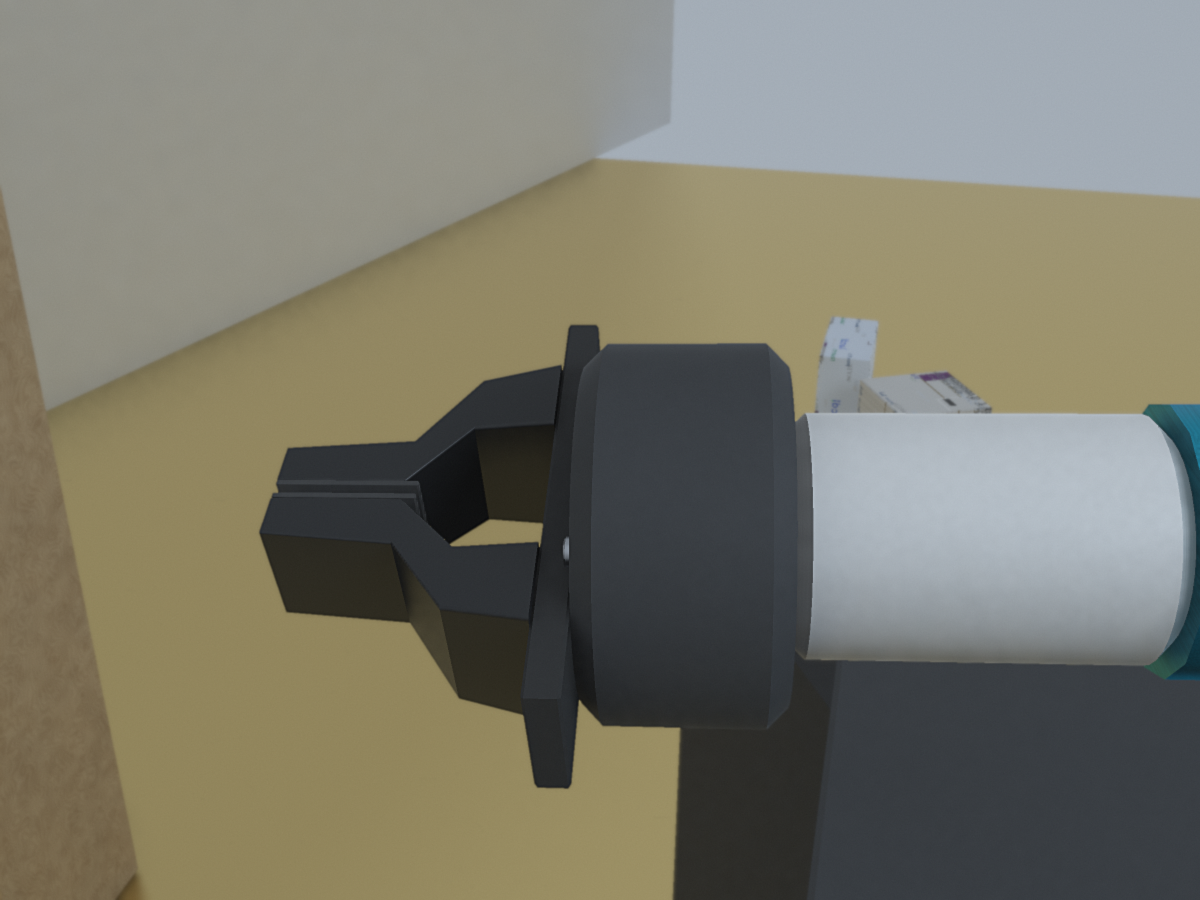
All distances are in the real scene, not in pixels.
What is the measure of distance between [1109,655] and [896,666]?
0.25m

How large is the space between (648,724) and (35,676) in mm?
1272

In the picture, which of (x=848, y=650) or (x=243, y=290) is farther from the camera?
(x=243, y=290)

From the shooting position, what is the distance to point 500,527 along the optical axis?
2.31 metres

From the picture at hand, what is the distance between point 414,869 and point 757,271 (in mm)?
2300

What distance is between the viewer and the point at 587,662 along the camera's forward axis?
0.20m

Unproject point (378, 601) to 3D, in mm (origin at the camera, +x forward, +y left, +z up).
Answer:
(229, 39, -26)

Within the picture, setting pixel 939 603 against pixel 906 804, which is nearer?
pixel 939 603

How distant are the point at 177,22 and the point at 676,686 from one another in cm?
292.8

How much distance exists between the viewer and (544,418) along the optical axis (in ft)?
0.77

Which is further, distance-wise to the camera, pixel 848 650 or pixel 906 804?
pixel 906 804

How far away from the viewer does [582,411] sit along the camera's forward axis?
0.21 m

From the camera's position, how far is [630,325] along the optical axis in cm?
319.0

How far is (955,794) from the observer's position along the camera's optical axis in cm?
39.7

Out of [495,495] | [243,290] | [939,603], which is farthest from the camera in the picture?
[243,290]

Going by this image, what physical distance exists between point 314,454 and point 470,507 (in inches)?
1.20

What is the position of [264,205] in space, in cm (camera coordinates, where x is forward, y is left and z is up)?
(318.3, 81.3, 59.3)

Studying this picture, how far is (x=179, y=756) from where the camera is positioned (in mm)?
1763

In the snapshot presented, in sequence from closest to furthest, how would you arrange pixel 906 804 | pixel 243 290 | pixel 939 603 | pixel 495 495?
pixel 939 603 → pixel 495 495 → pixel 906 804 → pixel 243 290

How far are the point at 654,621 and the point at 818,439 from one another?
0.138ft

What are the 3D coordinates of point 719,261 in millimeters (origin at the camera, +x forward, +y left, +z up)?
(3627, -330, 521)

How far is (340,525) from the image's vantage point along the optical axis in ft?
0.72

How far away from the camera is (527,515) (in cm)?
24.9
